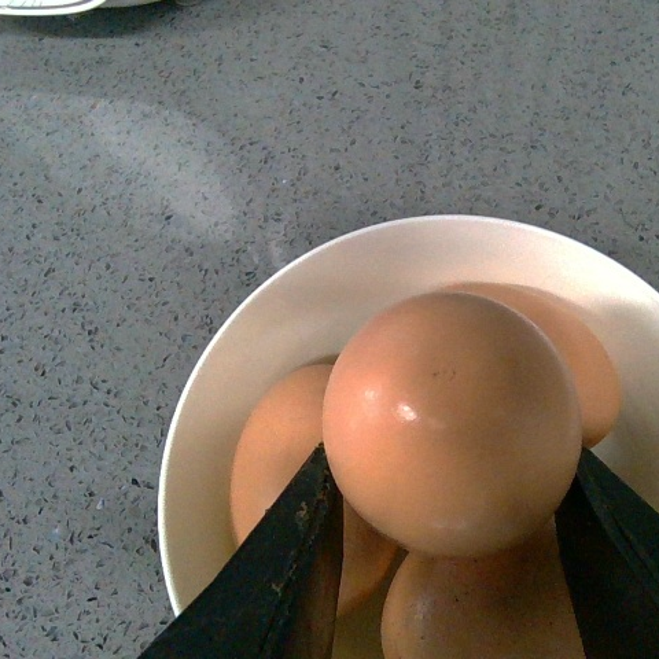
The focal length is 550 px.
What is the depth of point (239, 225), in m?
0.200
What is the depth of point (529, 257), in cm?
12.7
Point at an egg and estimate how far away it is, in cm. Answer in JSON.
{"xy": [452, 429], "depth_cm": 7.3}
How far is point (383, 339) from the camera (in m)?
0.080
